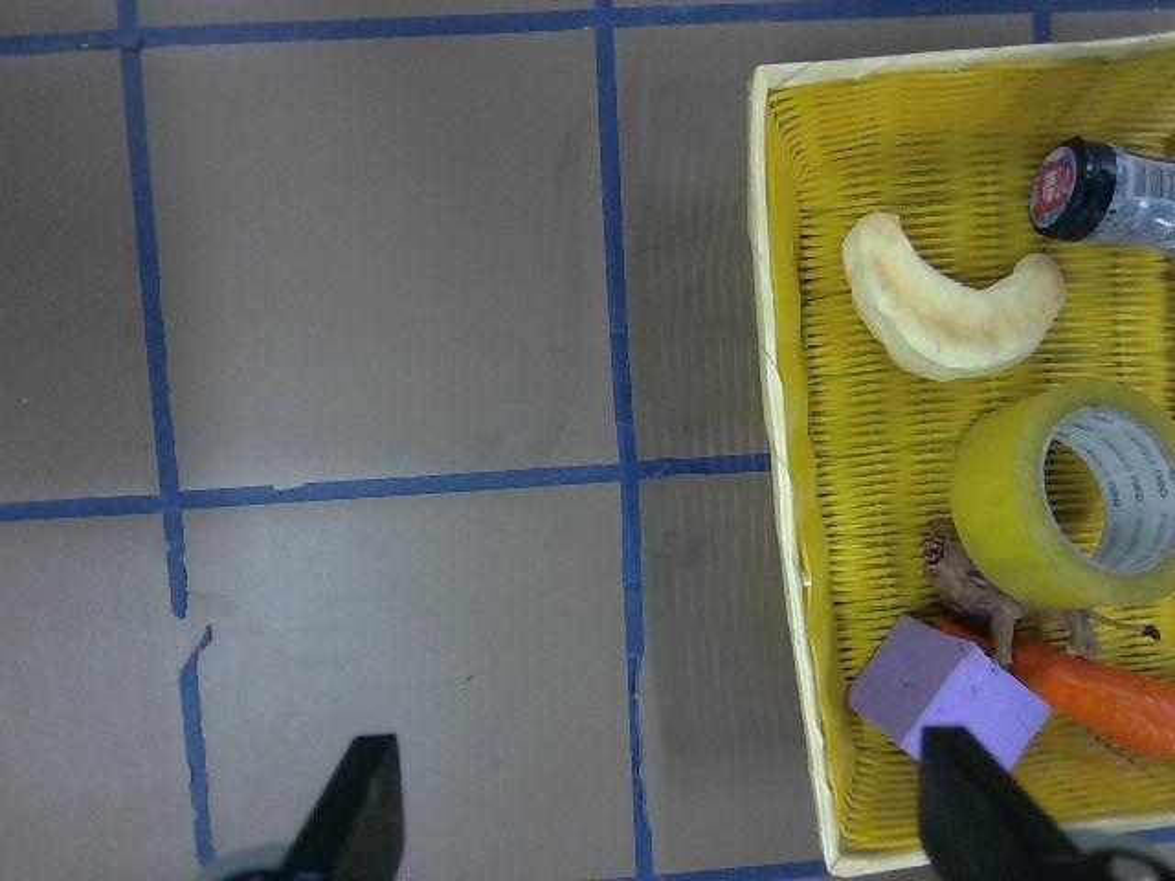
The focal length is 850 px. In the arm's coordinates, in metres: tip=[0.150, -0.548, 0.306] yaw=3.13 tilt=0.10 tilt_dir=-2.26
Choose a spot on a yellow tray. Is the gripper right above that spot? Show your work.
Yellow tray: pixel (937, 138)
Going straight down, the gripper lands at: (585, 535)
Offset right in the picture ~ 0.186 m
Offset up in the picture ~ 0.203 m
Picture right, in the arm's axes = (cos(yaw), sin(yaw)) = (cos(3.13), sin(3.13)) = (-1.000, 0.012)
Picture up, in the arm's axes = (-sin(yaw), cos(yaw)) = (-0.012, -1.000)
Move = offset right * picture right + offset up * picture up = 0.186 * (-1.000, 0.012) + 0.203 * (-0.012, -1.000) = (-0.188, -0.201) m
New position = tip + move = (0.150, -0.548) + (-0.188, -0.201) = (-0.038, -0.749) m
Length of the move = sqrt((-0.188)**2 + (-0.201)**2) = 0.275 m
Lined up (within 0.02 m)? 0.275 >= 0.02, so no
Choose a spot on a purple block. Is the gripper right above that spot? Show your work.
Purple block: pixel (928, 678)
Going straight down, the gripper lands at: (585, 535)
Offset right in the picture ~ 0.163 m
Offset up in the picture ~ -0.067 m
Picture right, in the arm's axes = (cos(yaw), sin(yaw)) = (cos(3.13), sin(3.13)) = (-1.000, 0.012)
Picture up, in the arm's axes = (-sin(yaw), cos(yaw)) = (-0.012, -1.000)
Move = offset right * picture right + offset up * picture up = 0.163 * (-1.000, 0.012) + (-0.067) * (-0.012, -1.000) = (-0.162, 0.069) m
New position = tip + move = (0.150, -0.548) + (-0.162, 0.069) = (-0.012, -0.479) m
Length of the move = sqrt((-0.162)**2 + 0.069**2) = 0.176 m
Lined up (within 0.02 m)? 0.176 >= 0.02, so no
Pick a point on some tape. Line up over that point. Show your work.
Tape: pixel (1120, 432)
Going straight down, the gripper lands at: (585, 535)
Offset right in the picture ~ 0.266 m
Offset up in the picture ~ 0.050 m
Picture right, in the arm's axes = (cos(yaw), sin(yaw)) = (cos(3.13), sin(3.13)) = (-1.000, 0.012)
Picture up, in the arm's axes = (-sin(yaw), cos(yaw)) = (-0.012, -1.000)
Move = offset right * picture right + offset up * picture up = 0.266 * (-1.000, 0.012) + 0.050 * (-0.012, -1.000) = (-0.267, -0.047) m
New position = tip + move = (0.150, -0.548) + (-0.267, -0.047) = (-0.117, -0.595) m
Length of the move = sqrt((-0.267)**2 + (-0.047)**2) = 0.271 m
Lined up to begin with (within 0.02 m)? 0.271 >= 0.02, so no
